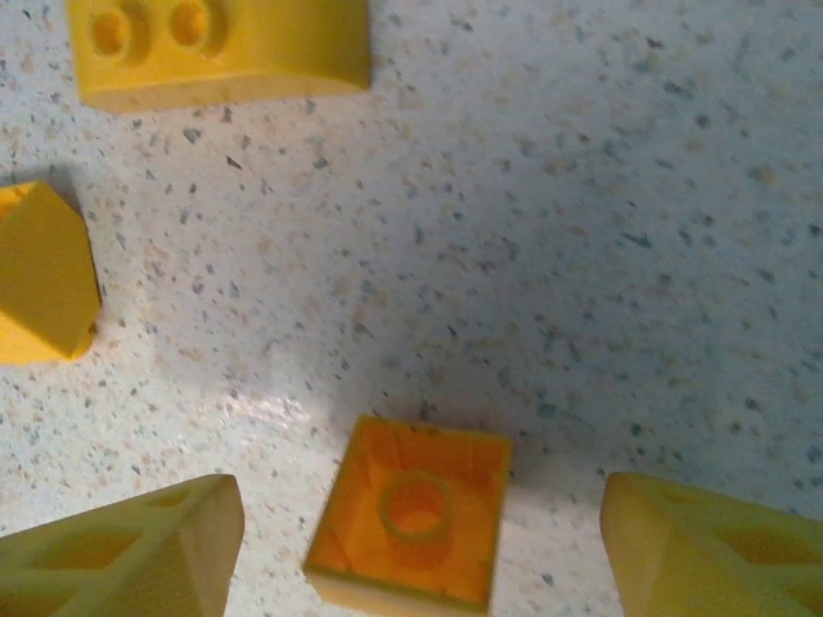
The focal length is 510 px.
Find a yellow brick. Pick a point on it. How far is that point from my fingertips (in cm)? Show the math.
Where the fingertips would meet: at (420, 500), depth ≈ 9.3 cm
Yellow brick: at (147, 54), depth ≈ 9.1 cm
Ahead = object depth - fingertip depth = 9.1 - 9.3 = -0.2 cm
Right of the fingertips ≈ -5.0 cm
Down from the fingertips ≈ -8.2 cm
Straight-line distance = sqrt(ahead^2 + right^2 + down^2) = sqrt((-0.2)^2 + (-5.0)^2 + (-8.2)^2) = 9.6 cm
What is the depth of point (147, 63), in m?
0.091
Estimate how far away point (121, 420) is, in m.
0.133
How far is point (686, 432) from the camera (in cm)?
9.8
